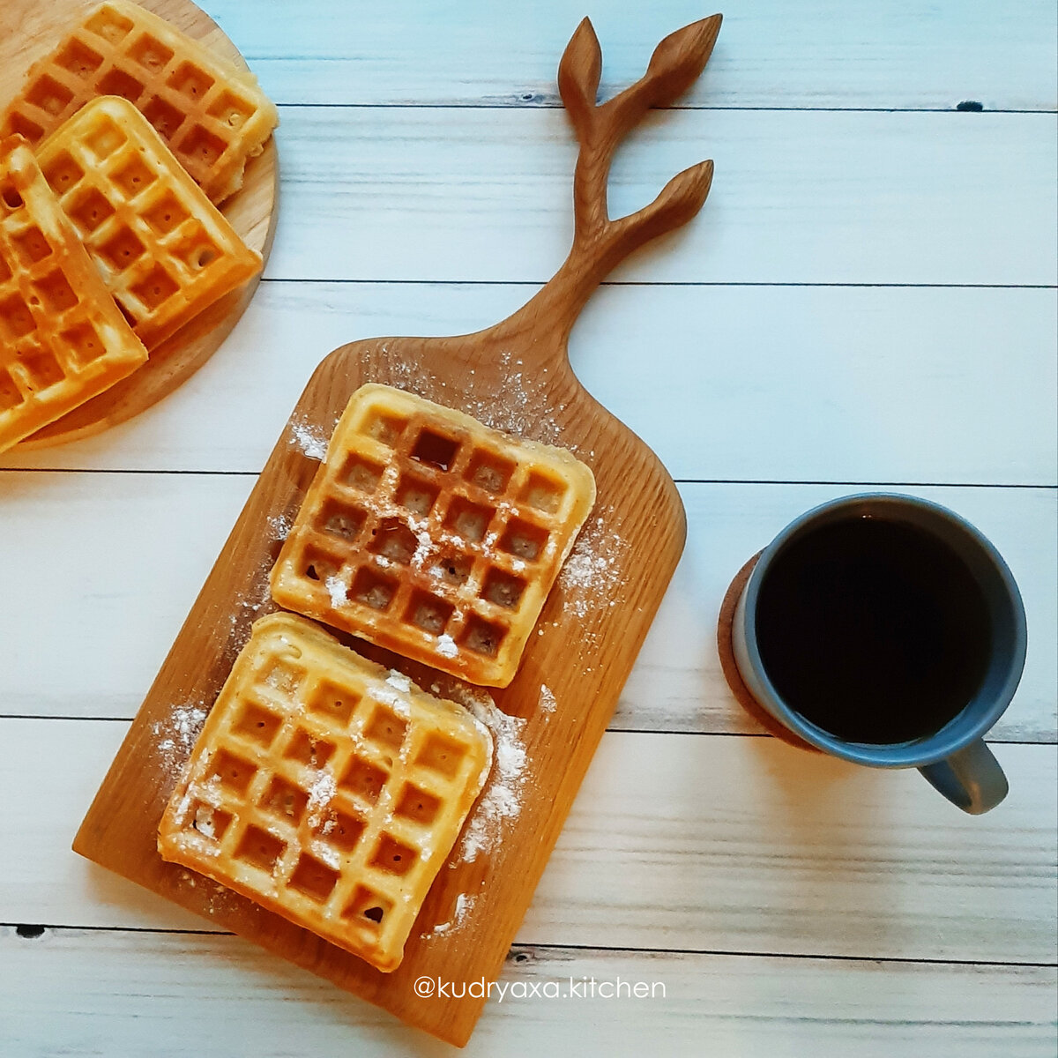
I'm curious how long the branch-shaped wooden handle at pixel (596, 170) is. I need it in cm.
13.4
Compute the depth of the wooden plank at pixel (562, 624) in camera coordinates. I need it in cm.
52.6
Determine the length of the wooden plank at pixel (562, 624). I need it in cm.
37.2
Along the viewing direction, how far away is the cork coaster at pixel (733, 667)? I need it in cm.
52.6
